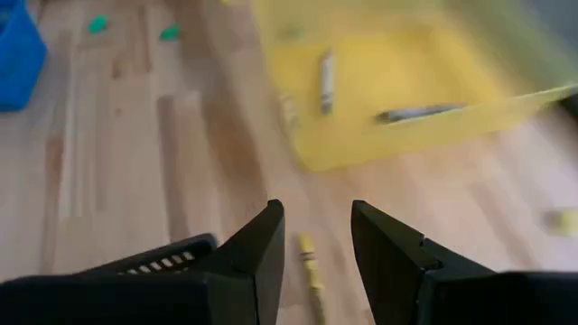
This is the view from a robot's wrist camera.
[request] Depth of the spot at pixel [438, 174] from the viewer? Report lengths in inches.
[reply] 10.8 in
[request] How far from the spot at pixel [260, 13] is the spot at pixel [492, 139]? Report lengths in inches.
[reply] 10.6 in
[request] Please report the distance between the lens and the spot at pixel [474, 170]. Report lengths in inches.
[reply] 10.9 in
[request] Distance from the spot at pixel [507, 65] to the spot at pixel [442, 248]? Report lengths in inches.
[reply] 12.5 in
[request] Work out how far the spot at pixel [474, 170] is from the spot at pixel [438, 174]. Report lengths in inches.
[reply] 1.4 in
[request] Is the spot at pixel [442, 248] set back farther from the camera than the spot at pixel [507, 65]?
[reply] nope
